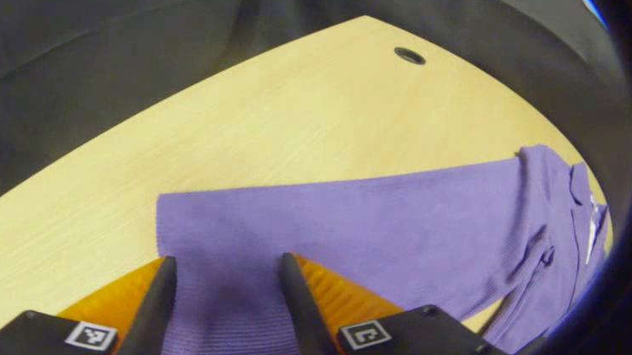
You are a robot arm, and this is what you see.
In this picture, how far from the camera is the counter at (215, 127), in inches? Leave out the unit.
8.5
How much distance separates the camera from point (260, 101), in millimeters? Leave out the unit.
250
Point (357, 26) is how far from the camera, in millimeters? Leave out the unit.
446
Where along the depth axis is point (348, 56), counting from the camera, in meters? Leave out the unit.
0.349
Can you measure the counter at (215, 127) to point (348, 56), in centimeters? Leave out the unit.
24.1
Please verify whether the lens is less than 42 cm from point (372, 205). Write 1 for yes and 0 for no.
1
